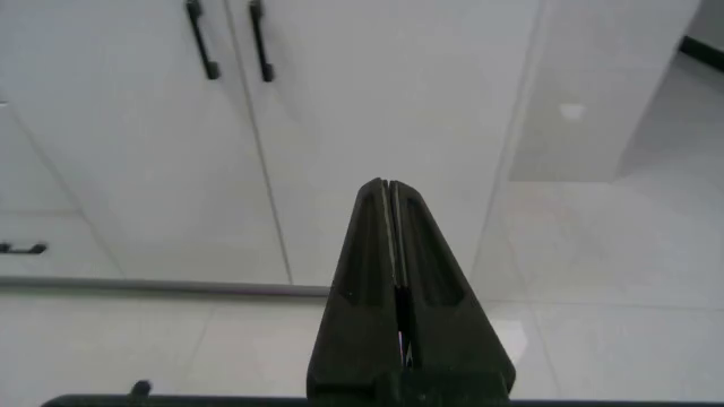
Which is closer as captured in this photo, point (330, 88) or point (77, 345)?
point (330, 88)

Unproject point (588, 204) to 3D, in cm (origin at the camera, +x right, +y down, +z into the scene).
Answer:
(70.8, 1.1, 112.1)

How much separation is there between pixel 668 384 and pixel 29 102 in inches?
50.17

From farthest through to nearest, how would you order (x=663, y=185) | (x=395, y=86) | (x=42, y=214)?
(x=663, y=185) → (x=42, y=214) → (x=395, y=86)

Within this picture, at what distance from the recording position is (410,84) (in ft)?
1.75

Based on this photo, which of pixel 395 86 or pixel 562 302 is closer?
pixel 395 86

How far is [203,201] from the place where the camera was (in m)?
0.71

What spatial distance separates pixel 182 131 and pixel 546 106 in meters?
1.00

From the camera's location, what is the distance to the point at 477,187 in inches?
25.74

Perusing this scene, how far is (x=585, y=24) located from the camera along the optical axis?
947 millimetres

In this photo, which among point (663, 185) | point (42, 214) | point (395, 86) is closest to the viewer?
point (395, 86)

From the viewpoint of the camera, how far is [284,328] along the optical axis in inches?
32.82

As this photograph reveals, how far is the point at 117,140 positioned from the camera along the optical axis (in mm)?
629

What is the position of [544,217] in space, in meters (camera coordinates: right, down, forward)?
(0.553, 0.051, 1.087)

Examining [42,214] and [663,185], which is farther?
[663,185]

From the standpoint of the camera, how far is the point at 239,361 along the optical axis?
78.3cm

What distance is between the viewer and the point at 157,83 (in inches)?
21.85

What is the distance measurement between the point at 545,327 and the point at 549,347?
0.165 feet

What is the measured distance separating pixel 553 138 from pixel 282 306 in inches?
38.21

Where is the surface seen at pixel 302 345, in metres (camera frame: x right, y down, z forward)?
(-0.122, 0.317, 0.803)

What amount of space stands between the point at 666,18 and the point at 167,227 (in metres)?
1.30

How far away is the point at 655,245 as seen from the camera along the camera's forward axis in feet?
3.26

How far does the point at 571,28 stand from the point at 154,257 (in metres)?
1.19
